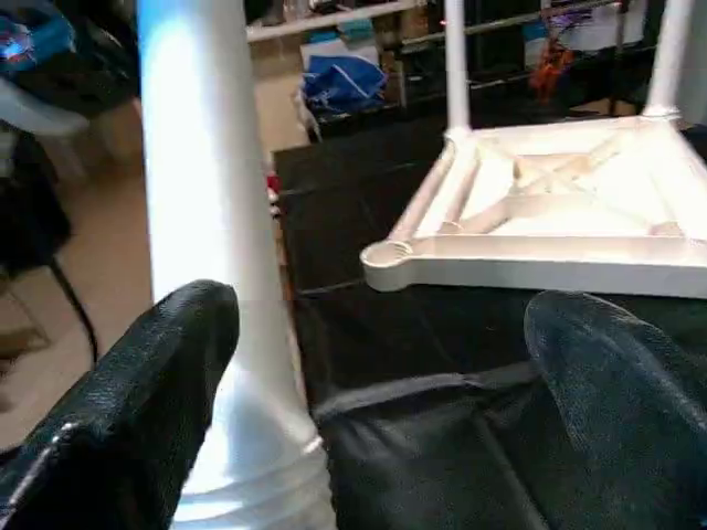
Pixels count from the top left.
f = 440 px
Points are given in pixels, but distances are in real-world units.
Input: How far apart, point to point, are the spot at (166, 399) and the spot at (166, 340)?
Output: 1.0 cm.
Input: How far apart, point to point, are the spot at (197, 426) and the spot at (155, 440)?
Output: 1.6 cm.
Input: How far apart, point to point, are the spot at (656, 490) and the spot at (608, 430)?
Output: 1.2 cm.
